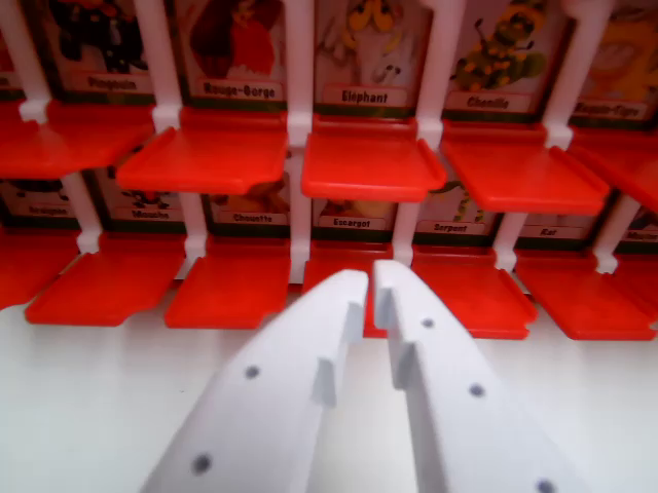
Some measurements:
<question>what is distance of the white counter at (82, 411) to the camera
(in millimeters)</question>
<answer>About 115mm</answer>
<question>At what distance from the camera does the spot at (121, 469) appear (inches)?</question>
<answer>About 4in</answer>
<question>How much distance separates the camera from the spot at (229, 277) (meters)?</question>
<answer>About 0.10m</answer>
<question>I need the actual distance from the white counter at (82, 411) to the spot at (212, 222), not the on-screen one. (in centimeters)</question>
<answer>About 8cm</answer>
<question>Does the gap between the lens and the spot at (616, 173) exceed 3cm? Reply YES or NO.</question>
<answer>YES</answer>
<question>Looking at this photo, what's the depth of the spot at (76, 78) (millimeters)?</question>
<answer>About 86mm</answer>
